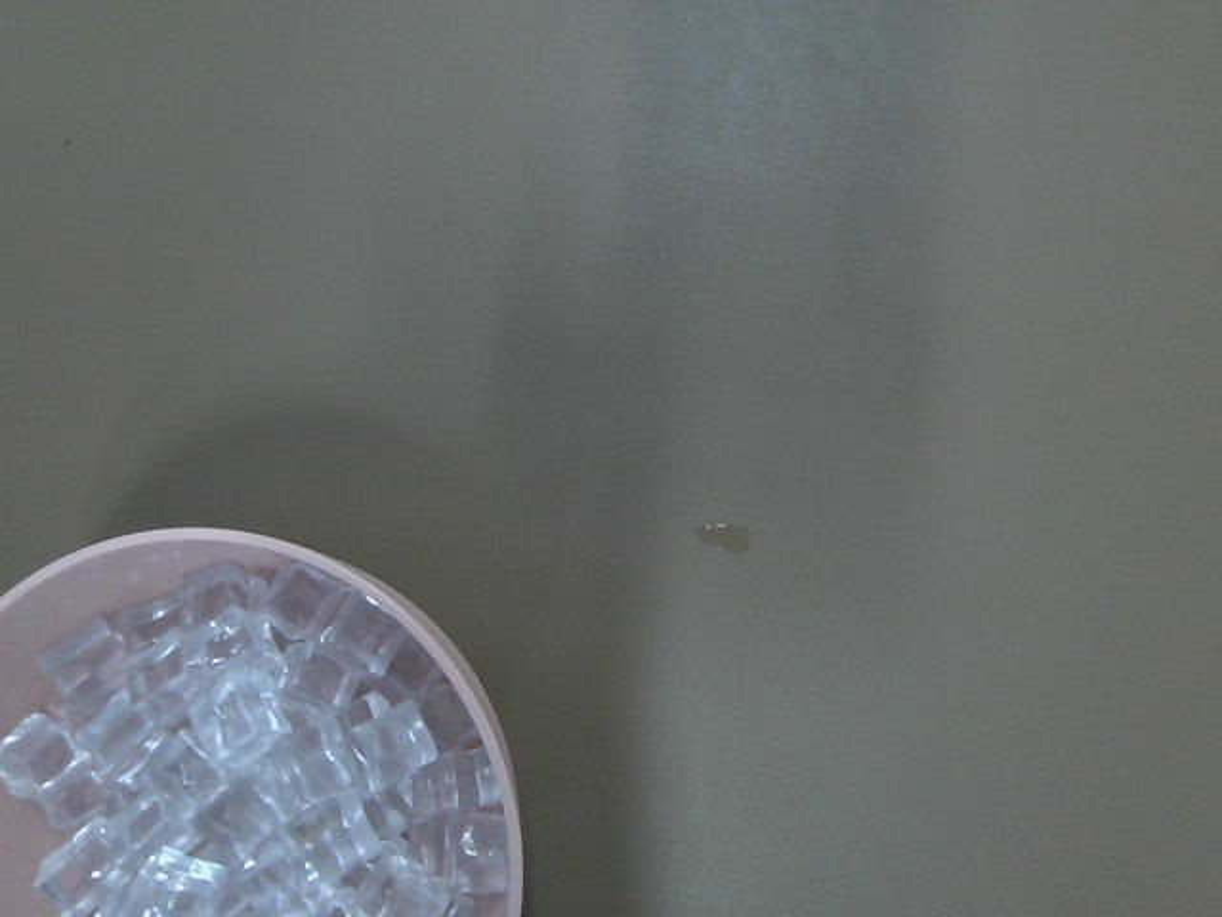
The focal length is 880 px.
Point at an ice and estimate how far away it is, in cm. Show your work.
Location: (35, 753)
Endpoints: (14, 733), (51, 778)
Apparent span = √((51 - 14)² + (778 - 733)²) = 58 px
True span ≈ 2.1 cm
Distance from the camera = focal length · true span / apparent span = 880 · 2.1 / 58 = 31.9 cm
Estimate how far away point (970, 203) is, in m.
0.35
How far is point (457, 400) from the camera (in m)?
0.36
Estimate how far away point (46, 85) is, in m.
0.38
